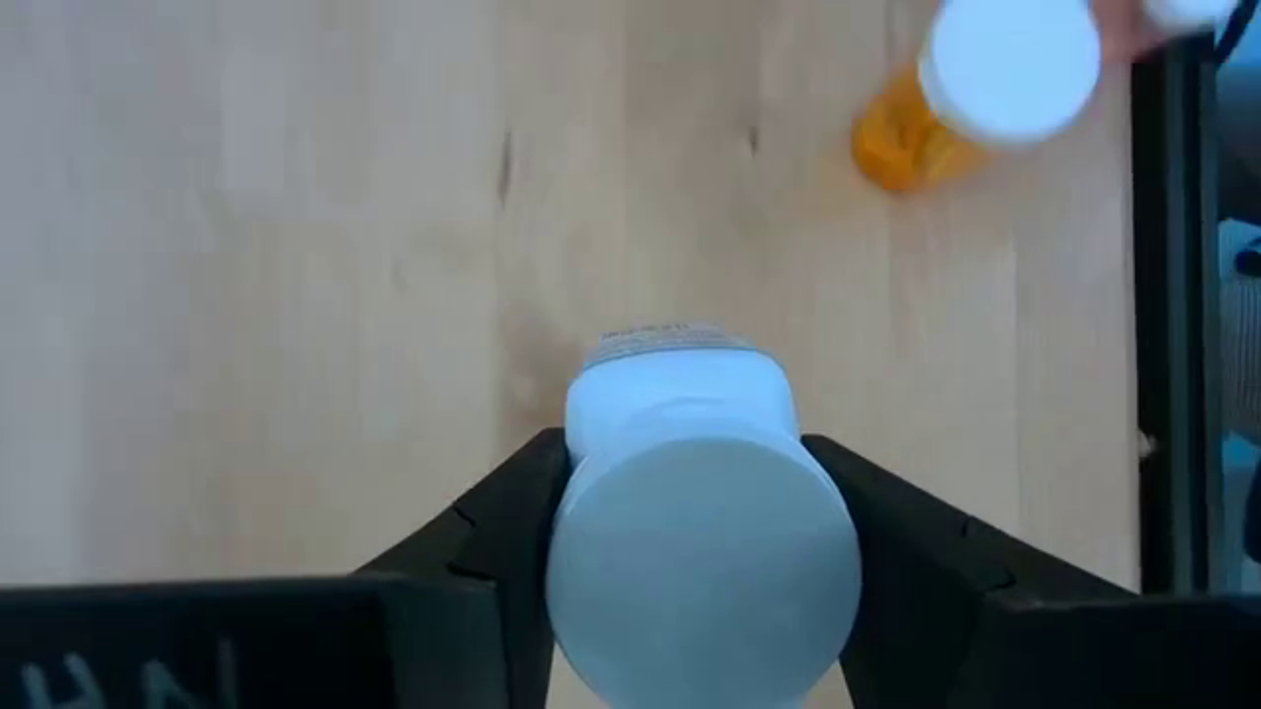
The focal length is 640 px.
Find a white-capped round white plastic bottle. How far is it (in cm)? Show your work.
Location: (702, 562)
Endpoints: (556, 516), (848, 516)
Size in pixels = 848 - 556 = 292 px
True size ~ 3.5 cm
Depth = focal length * true size / size in pixels = 640 * 3.5 / 292 = 7.7 cm
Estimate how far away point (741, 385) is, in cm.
9.6
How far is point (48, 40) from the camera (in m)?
0.217
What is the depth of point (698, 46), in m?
0.228
